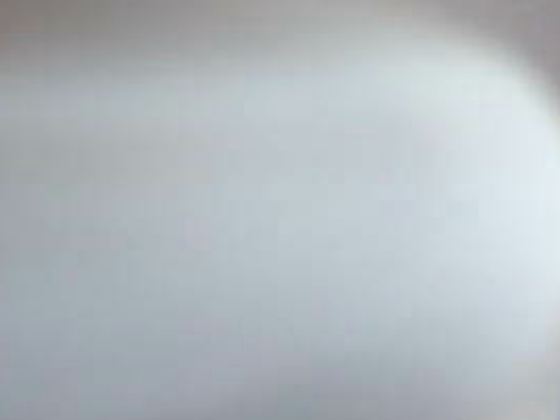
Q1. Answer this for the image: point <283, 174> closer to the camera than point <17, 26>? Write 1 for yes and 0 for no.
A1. 0

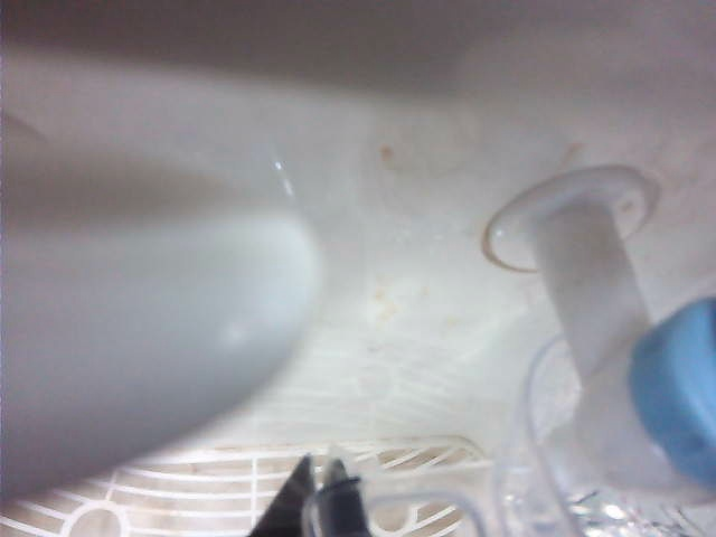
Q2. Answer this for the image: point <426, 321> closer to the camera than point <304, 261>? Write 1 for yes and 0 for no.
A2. 0

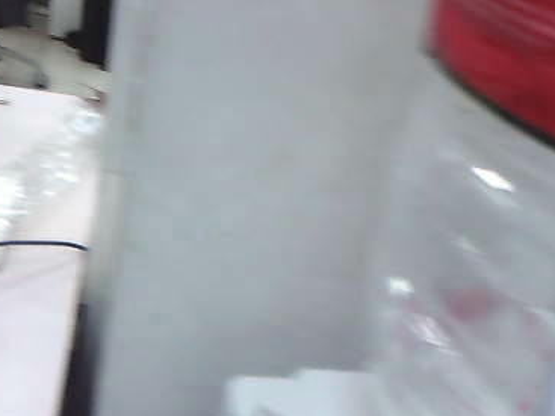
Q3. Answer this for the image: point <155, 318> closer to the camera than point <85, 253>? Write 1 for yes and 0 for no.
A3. 1

